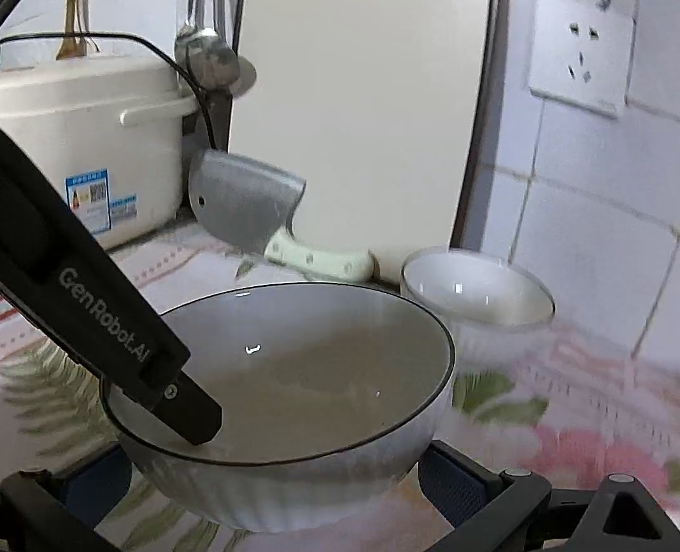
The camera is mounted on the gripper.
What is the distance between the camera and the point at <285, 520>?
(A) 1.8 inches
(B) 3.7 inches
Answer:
(B) 3.7 inches
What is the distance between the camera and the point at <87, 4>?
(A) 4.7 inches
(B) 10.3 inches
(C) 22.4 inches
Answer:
(C) 22.4 inches
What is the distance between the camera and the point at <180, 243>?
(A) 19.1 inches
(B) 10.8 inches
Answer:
(A) 19.1 inches
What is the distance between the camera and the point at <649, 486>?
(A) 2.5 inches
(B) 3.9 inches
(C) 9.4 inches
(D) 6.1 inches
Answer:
(C) 9.4 inches
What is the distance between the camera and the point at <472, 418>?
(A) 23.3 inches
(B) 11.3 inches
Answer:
(B) 11.3 inches
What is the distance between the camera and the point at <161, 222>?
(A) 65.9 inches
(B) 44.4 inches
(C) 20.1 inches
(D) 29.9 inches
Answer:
(C) 20.1 inches
